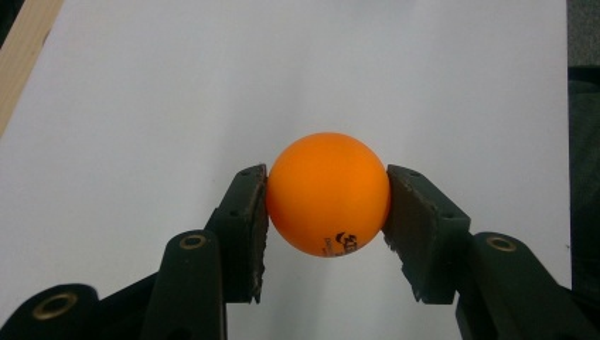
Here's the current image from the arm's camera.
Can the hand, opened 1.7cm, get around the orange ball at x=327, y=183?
No.

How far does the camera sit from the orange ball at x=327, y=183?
75mm.

